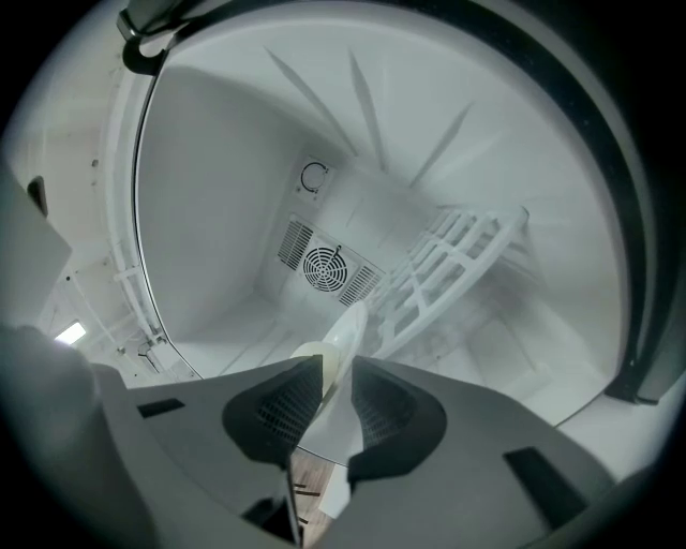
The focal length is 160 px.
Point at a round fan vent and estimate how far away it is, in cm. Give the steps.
Location: (325, 269)
Endpoints: (324, 247), (326, 290)
Span in the image = sqrt((326 - 324)^2 + (290 - 247)^2) = 43 px
True span: about 7.6 cm
Distance = focal length * true span / span in the image = 160 * 7.6 / 43 = 28.3 cm
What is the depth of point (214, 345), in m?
0.235
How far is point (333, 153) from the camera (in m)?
0.198
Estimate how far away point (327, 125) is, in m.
0.113
